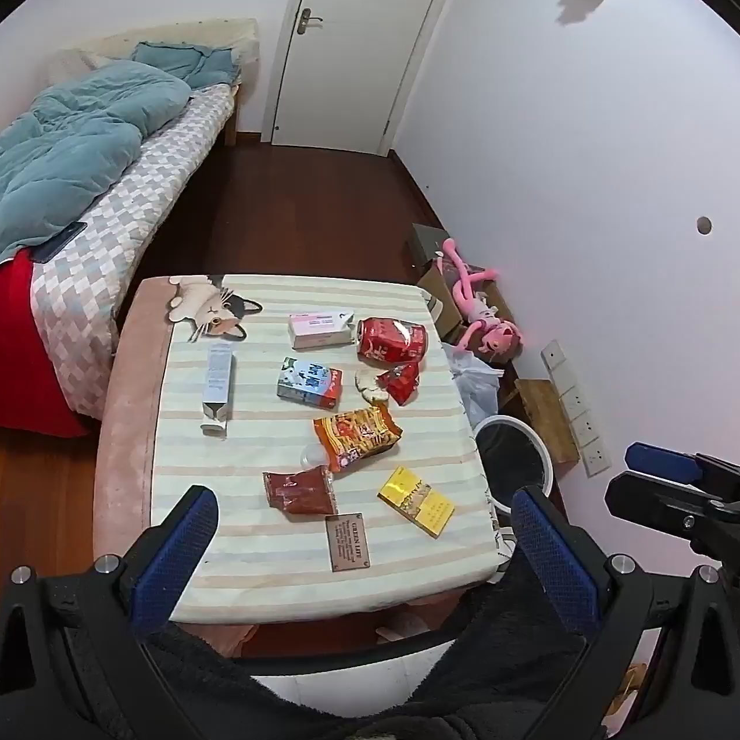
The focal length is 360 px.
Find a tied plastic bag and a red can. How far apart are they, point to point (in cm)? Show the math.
Tied plastic bag: pixel (474, 379), depth: about 104.4 cm
Red can: pixel (387, 339), depth: about 55.4 cm
Difference in the image plane: about 30.5 cm
Depth difference = 104.4 - 55.4 = 49.0 cm
Distance = sqrt(difference in the image plane^2 + depth difference^2) = sqrt(30.5^2 + 49.0^2) = 57.7 cm
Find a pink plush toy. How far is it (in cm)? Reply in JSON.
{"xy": [500, 334], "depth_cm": 103.4}
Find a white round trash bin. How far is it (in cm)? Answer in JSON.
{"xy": [513, 452], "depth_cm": 87.4}
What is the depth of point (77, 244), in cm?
51.6
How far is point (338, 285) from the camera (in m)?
0.67
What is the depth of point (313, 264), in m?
1.36
